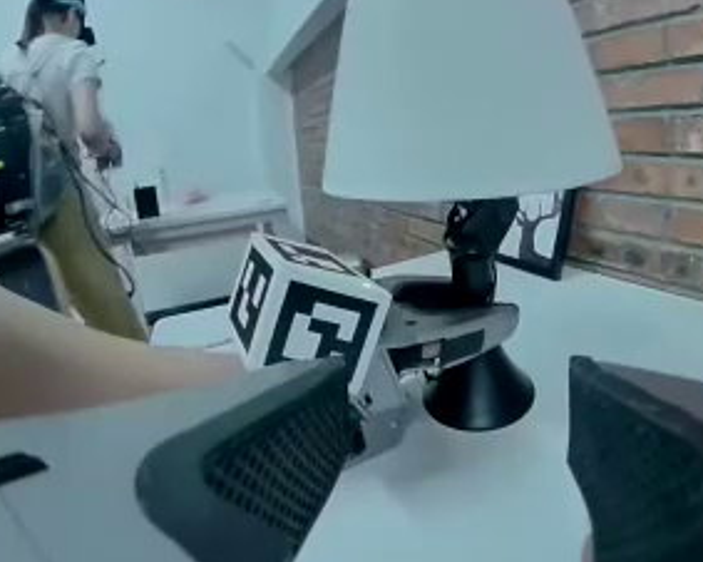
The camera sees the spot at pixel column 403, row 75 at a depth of 173 mm.
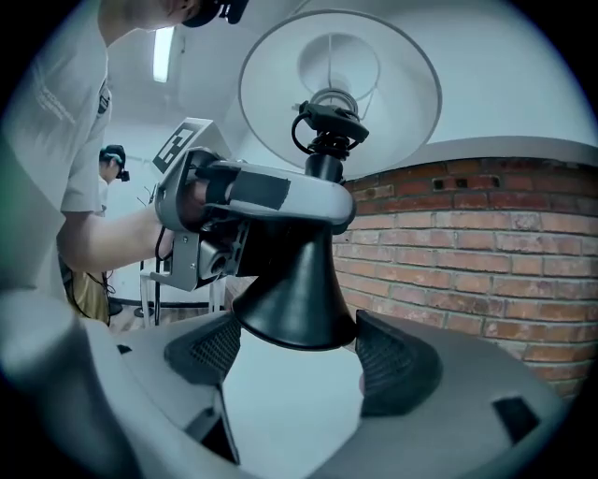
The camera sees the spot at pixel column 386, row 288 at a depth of 411 mm.
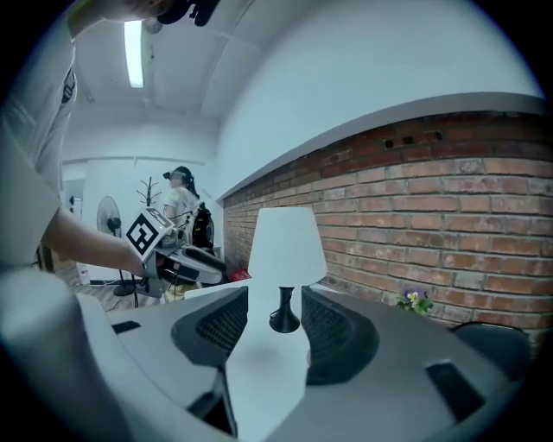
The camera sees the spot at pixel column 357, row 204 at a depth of 477 mm.
